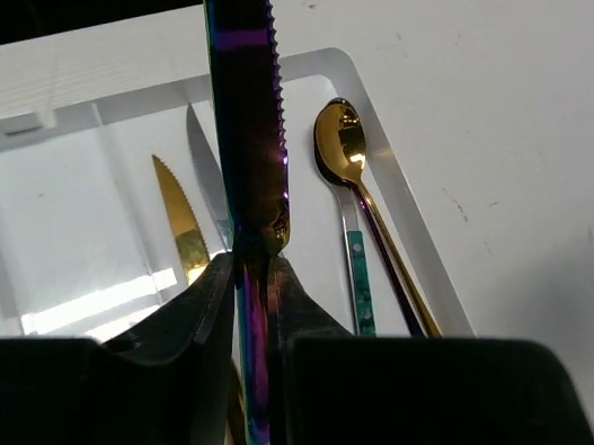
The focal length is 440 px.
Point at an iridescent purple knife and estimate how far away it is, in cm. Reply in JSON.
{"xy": [246, 112], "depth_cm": 12.0}
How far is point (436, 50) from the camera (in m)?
0.390
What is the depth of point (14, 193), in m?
0.278
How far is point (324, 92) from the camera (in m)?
0.349
